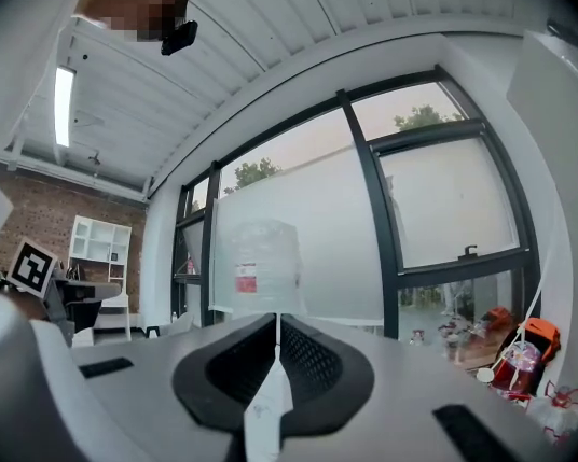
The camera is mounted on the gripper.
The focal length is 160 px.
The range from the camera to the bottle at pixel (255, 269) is 519 mm.
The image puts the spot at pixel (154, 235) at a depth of 2064 mm.
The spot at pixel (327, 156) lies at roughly 1184 mm from the camera.
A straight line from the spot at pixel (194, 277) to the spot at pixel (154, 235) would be 1131 mm long.
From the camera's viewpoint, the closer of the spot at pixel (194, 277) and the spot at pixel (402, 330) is the spot at pixel (402, 330).
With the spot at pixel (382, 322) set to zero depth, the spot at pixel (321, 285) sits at 230 mm.
